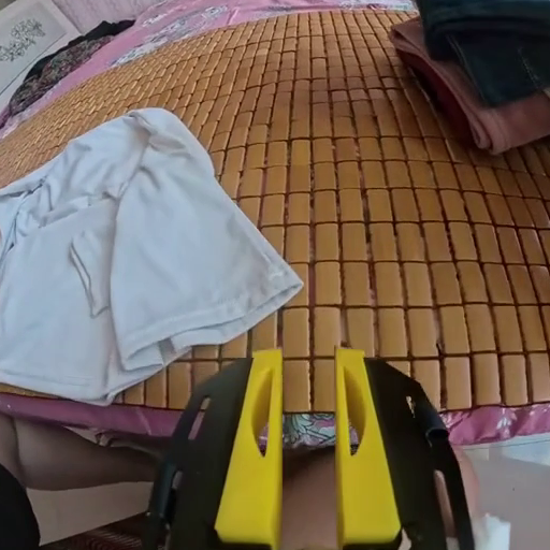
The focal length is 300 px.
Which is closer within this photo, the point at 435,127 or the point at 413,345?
the point at 413,345

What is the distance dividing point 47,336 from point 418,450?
1.184 ft

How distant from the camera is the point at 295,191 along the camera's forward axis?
28.2 cm

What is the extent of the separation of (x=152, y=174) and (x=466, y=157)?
1.104 ft

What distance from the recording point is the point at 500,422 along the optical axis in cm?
16.8

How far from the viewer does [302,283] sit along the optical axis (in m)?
0.232

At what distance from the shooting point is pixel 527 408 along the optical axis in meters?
0.156

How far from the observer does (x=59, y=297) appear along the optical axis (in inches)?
11.67

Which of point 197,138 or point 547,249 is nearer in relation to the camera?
point 547,249

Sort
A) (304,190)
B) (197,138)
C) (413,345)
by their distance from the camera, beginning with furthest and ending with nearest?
(197,138), (304,190), (413,345)

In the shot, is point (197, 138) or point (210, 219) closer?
point (210, 219)

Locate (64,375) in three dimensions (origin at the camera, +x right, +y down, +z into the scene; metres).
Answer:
(-0.212, 0.085, 0.249)

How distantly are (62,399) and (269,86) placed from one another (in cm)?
45.7

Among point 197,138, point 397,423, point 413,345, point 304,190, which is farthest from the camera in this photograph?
point 197,138

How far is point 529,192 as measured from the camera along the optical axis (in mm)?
235

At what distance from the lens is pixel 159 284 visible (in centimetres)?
25.8

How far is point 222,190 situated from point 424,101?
0.269 m

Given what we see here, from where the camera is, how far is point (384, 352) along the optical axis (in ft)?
0.642

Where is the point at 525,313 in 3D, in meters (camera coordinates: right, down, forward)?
(0.195, 0.019, 0.183)

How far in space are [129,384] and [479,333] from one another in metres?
0.281

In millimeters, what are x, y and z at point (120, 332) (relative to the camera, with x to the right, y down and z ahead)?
(-134, 43, 240)

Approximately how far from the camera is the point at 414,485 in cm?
5.3

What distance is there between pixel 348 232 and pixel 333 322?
8.0 centimetres
